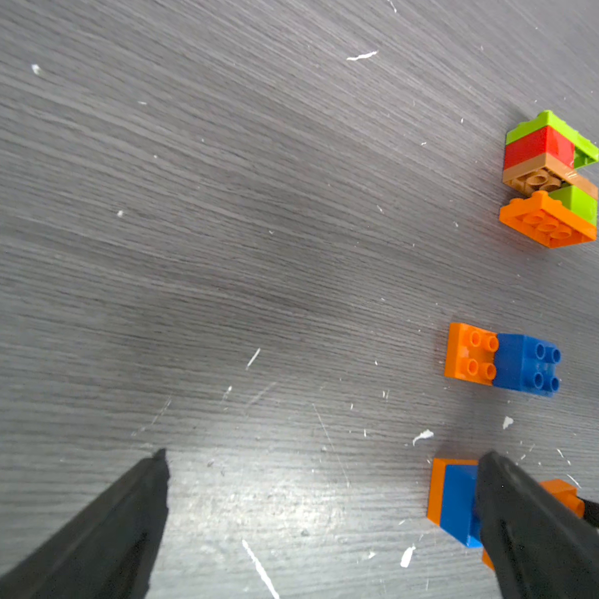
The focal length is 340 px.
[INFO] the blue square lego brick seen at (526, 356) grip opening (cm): 3.7
